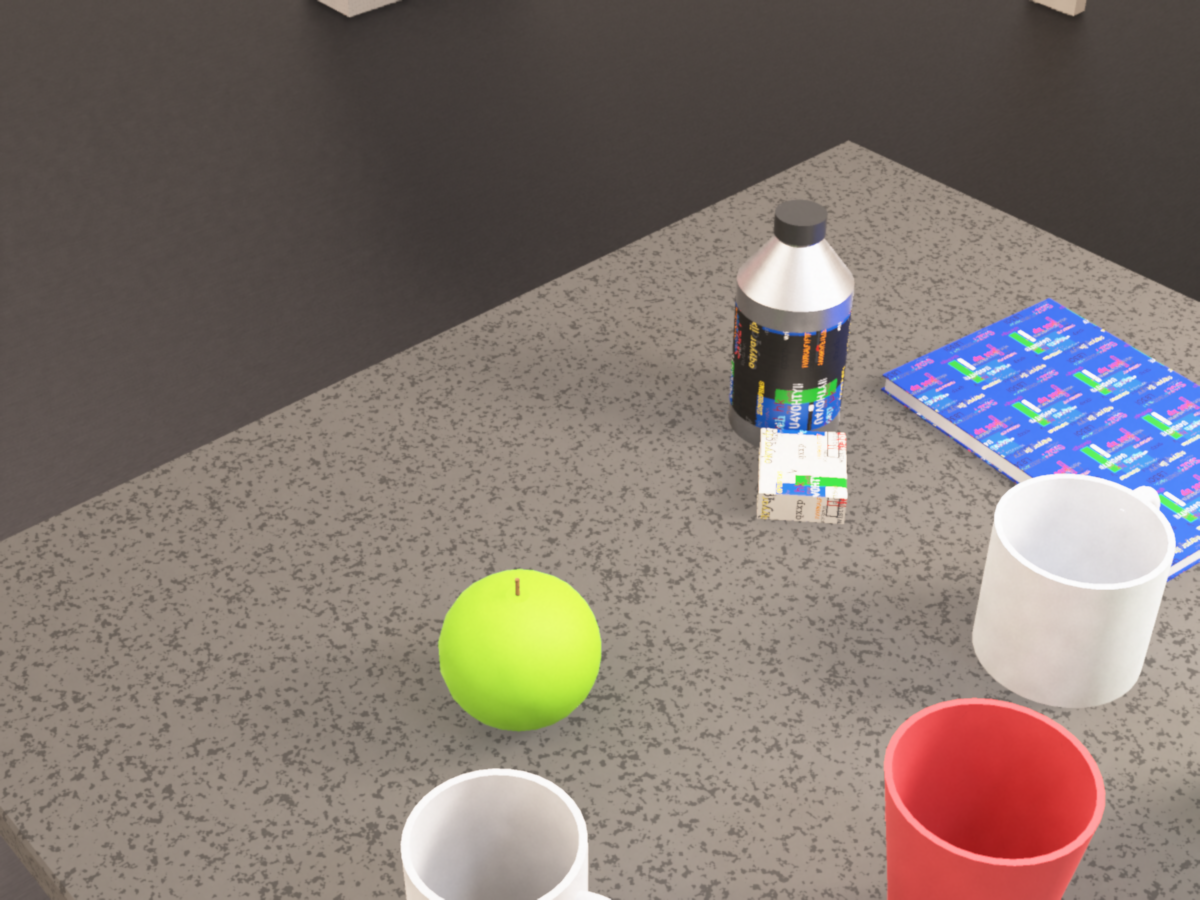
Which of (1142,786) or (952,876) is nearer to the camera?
(952,876)

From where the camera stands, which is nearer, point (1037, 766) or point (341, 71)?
point (1037, 766)

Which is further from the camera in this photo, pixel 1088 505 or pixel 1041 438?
pixel 1041 438

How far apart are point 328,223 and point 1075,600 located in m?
2.221

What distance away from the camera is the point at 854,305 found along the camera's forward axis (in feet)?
3.763

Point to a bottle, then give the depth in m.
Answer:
[790, 329], 0.964 m

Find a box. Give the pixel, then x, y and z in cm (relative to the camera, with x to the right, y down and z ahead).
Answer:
(802,476), at (11.7, 1.5, 96.7)

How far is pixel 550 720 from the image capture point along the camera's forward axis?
0.814 meters

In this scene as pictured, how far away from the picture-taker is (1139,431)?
101.5 cm

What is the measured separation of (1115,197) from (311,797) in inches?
96.63

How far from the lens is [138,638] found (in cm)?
89.1

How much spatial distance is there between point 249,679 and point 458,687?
12.8cm

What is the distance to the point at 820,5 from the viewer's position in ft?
11.794

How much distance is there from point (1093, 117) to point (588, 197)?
3.298 ft

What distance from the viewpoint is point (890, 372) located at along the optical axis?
3.489ft

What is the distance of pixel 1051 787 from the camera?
0.708 m

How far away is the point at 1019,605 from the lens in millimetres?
830

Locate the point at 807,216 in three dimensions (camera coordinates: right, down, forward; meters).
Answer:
(0.118, -0.133, 0.952)

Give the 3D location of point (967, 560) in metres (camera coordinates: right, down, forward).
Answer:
(0.206, 0.062, 0.941)
